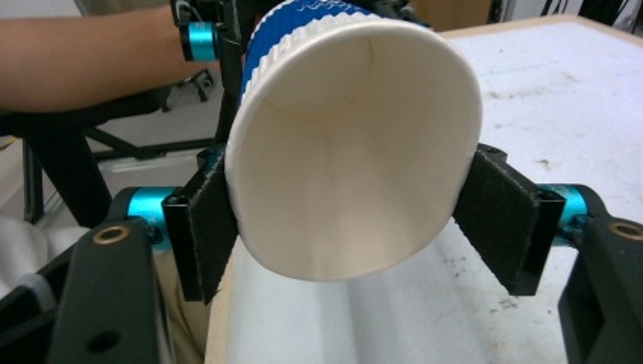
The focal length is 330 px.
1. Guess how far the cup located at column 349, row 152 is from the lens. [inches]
6
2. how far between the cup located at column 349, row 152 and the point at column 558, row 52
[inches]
17
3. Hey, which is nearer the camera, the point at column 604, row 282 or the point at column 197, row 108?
point at column 604, row 282
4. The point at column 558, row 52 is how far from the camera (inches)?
17
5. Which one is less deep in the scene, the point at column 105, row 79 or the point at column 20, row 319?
point at column 20, row 319
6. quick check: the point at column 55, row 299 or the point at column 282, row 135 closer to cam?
point at column 55, row 299
